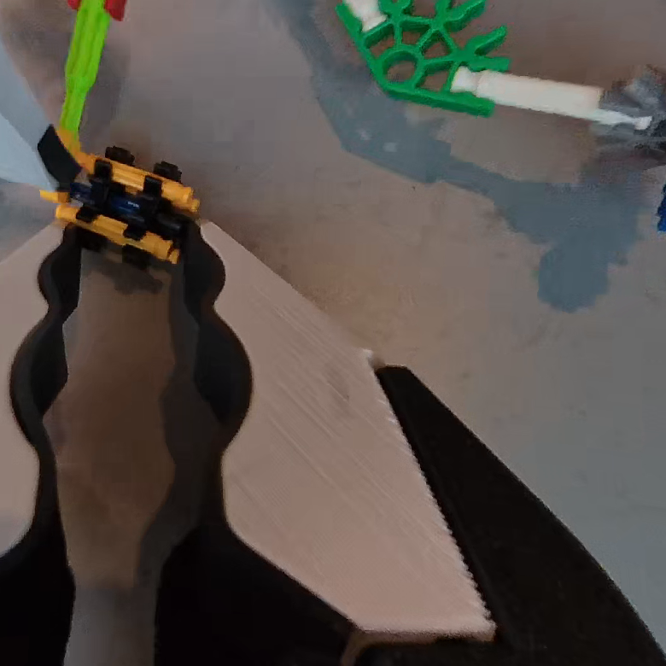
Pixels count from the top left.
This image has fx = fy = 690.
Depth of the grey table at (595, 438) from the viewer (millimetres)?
157 mm
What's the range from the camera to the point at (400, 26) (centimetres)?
14.6 cm
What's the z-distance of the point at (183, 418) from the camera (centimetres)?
14.4 cm
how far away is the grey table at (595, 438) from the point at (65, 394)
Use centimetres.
10.7 cm
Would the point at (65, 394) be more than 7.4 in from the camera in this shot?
No
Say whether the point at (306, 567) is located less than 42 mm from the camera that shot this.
No
